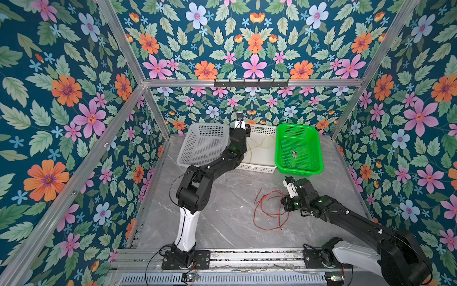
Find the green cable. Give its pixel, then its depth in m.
(286, 157), 1.094 m
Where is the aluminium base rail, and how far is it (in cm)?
(122, 260), 76.7 cm
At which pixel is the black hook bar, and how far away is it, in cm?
(230, 84), 93.4 cm
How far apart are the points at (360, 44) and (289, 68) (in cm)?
33.0
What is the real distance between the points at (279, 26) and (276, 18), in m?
0.033
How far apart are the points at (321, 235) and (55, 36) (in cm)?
123.3
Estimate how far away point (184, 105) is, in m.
1.074
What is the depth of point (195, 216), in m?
0.574
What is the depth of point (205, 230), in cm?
83.7
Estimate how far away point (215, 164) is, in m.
0.635
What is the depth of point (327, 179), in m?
1.003
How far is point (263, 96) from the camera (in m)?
1.032
